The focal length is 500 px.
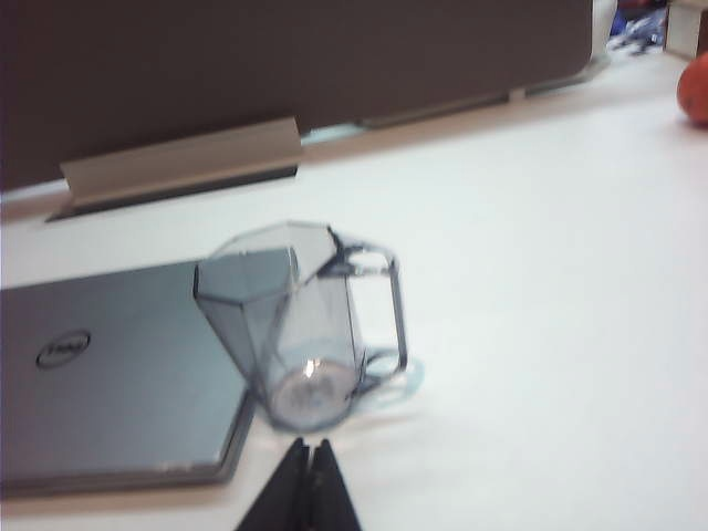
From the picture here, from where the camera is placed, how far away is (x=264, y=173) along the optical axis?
0.704 metres

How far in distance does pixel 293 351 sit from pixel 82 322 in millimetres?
250

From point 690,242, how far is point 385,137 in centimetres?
44.7

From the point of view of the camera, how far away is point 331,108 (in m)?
0.740

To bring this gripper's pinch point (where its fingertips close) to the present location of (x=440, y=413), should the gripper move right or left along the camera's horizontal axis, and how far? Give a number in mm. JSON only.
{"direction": "right", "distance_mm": 54}

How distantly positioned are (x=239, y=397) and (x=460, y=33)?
22.95 inches

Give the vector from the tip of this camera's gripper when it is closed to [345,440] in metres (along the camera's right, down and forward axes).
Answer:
(0.001, 0.061, 0.185)

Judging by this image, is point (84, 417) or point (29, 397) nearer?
point (84, 417)

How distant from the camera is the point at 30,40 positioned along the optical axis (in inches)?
27.23

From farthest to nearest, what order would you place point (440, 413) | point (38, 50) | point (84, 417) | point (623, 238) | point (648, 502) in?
point (38, 50) → point (623, 238) → point (84, 417) → point (440, 413) → point (648, 502)

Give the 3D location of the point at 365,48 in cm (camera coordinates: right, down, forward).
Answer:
(0.7, -29.6, 69.2)

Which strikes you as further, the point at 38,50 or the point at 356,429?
the point at 38,50

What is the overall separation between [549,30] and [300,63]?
1.114ft

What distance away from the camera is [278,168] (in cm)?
71.2

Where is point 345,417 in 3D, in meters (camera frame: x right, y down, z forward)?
(-0.009, 0.090, 0.295)

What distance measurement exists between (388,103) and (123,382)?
0.544 m

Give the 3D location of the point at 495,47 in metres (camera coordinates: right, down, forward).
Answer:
(0.184, -0.296, 0.690)

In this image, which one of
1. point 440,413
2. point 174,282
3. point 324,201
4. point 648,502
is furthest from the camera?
point 324,201

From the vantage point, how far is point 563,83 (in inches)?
29.98

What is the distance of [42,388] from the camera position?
1.136 ft

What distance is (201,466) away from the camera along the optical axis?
264 mm

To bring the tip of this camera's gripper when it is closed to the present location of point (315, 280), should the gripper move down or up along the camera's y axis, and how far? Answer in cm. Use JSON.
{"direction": "up", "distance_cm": 2.9}

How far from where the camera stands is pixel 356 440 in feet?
0.915

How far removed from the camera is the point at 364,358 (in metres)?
0.305

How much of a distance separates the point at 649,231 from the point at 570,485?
0.241m

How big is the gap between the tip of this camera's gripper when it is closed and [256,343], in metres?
0.157

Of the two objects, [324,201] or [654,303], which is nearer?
[654,303]
